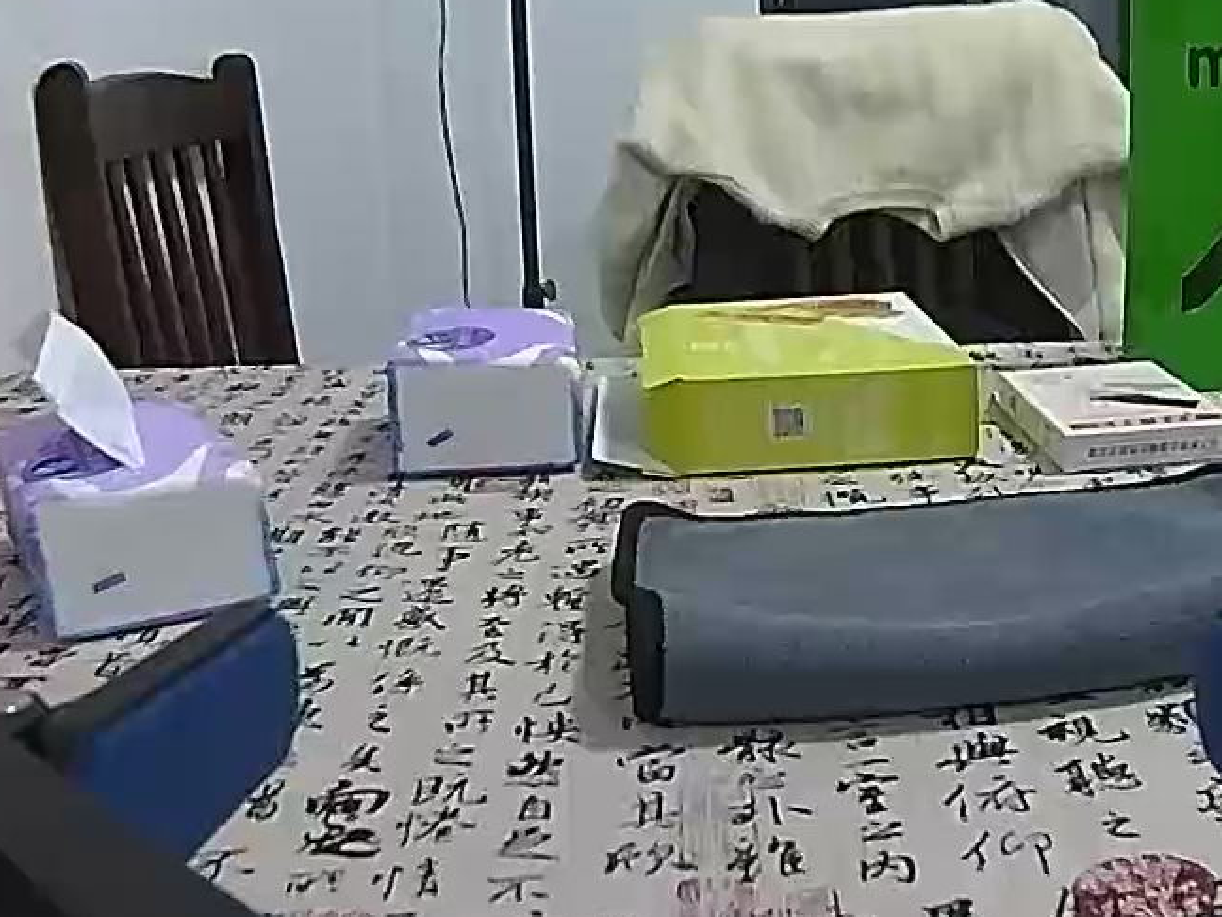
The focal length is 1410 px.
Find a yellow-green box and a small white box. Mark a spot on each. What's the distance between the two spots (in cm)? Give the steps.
Yellow-green box: at (804, 378), depth ~ 69.2 cm
Small white box: at (1109, 419), depth ~ 69.0 cm
Difference in the image plane ~ 15.5 cm
Depth difference = 69.2 - 69.0 = 0.2 cm
Distance = sqrt(difference in the image plane**2 + depth difference**2) = sqrt(15.5**2 + 0.2**2) = 15.5 cm
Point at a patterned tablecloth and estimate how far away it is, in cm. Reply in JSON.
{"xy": [759, 878], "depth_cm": 34.5}
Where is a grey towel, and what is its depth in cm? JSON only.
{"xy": [1013, 593], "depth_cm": 46.6}
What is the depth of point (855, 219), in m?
1.64
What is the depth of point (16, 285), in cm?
97.5
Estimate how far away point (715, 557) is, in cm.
54.4
